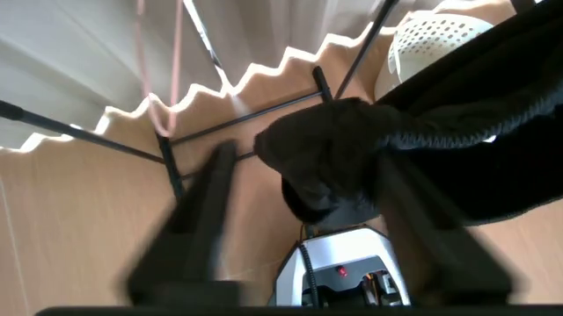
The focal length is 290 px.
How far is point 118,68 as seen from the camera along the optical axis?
3.130 ft

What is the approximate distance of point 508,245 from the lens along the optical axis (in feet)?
3.933

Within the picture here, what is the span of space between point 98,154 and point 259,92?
2.544 feet

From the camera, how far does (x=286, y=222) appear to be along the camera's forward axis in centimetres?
123.2

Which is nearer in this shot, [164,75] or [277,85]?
[164,75]

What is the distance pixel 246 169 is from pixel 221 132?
0.208m

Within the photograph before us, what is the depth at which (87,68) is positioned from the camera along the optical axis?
0.892 meters

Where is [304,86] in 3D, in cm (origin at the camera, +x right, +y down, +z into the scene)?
(11.9, -33.0, 132.3)

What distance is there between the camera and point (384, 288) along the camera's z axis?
98.8cm

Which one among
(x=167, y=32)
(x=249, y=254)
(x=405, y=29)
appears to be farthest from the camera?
(x=249, y=254)

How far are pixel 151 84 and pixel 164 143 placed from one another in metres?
0.296

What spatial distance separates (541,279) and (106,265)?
1.817m

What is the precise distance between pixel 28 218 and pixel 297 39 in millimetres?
1398

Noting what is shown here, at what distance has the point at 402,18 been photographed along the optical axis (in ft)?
4.217

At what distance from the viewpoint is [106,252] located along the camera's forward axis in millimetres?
1214

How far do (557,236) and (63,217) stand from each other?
2.116m

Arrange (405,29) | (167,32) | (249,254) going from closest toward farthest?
(167,32) → (405,29) → (249,254)

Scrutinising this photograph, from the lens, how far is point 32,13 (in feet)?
2.102

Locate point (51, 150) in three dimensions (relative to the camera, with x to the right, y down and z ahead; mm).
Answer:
(-1027, -33, 1284)

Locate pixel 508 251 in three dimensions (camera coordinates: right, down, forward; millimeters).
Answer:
(969, 396, 1195)

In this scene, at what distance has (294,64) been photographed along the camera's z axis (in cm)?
134.0
